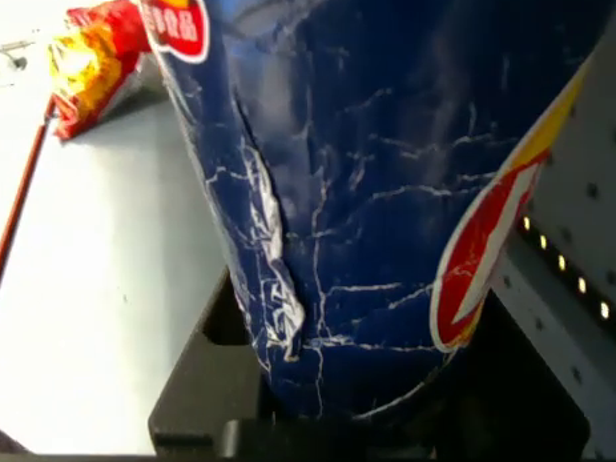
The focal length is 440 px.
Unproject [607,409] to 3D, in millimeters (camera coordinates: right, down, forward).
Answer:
(123, 74, 181)

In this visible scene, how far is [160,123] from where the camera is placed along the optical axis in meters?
0.387

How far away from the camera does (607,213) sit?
0.555 feet

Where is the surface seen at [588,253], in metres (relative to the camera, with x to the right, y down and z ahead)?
(0.116, 0.009, 0.181)

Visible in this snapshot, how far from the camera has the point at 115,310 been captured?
9.58 inches

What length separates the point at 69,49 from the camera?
0.397 meters

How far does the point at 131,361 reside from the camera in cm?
21.8

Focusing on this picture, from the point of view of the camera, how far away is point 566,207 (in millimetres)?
187

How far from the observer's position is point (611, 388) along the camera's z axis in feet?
0.588

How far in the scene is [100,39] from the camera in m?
0.393

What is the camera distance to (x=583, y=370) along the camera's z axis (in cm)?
18.9
